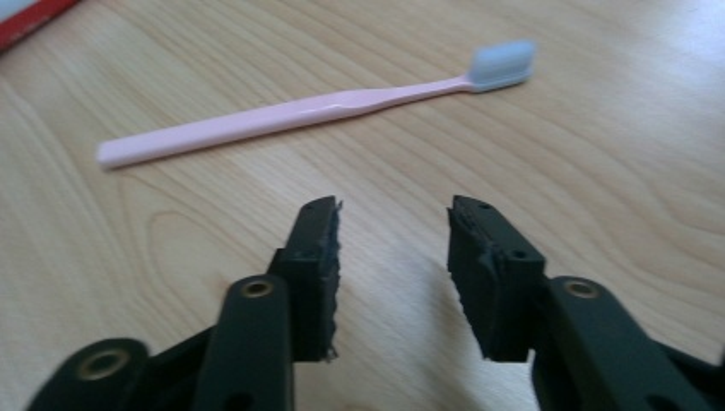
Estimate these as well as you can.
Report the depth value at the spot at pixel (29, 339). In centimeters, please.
12.3cm
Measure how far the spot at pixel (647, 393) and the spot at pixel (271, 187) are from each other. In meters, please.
0.127m
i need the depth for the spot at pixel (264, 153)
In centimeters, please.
15.5cm
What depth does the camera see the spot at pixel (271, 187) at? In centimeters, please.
14.6cm
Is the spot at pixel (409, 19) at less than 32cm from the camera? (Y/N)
Y
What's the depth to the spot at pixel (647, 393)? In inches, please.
1.9in
